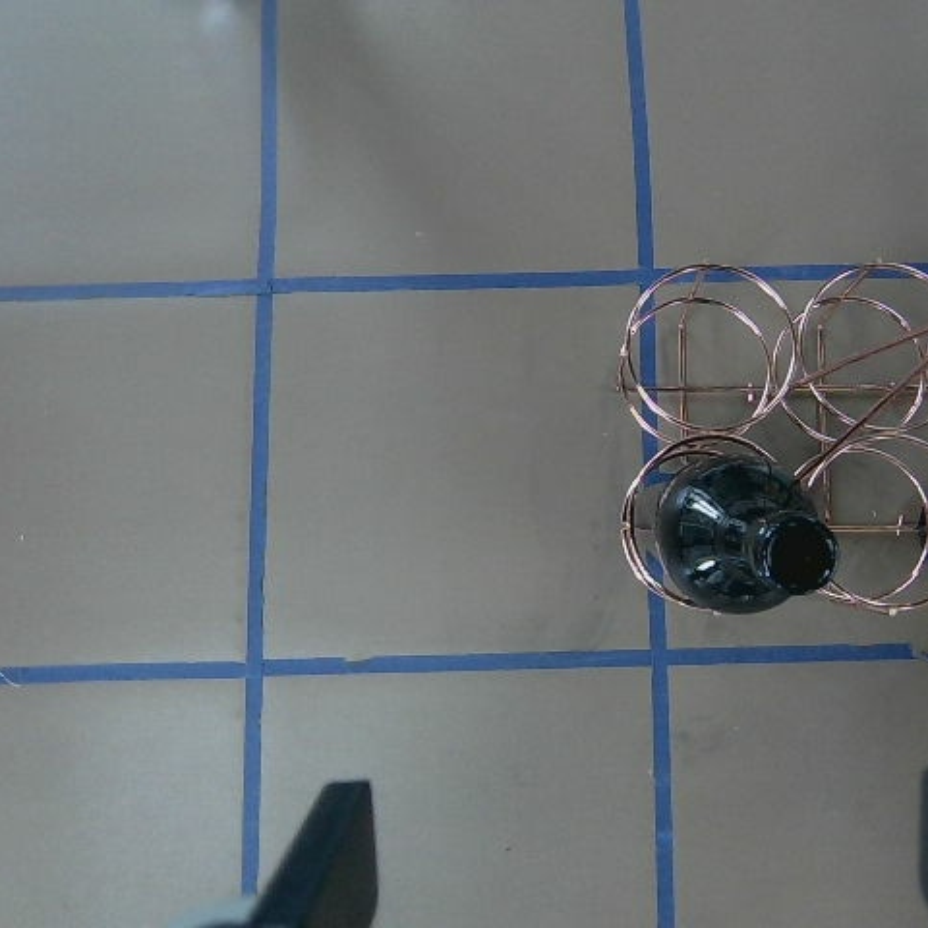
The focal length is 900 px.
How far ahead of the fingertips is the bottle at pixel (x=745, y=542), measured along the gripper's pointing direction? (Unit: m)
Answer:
0.173 m
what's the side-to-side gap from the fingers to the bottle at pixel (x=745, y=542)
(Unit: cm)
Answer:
5.0 cm right
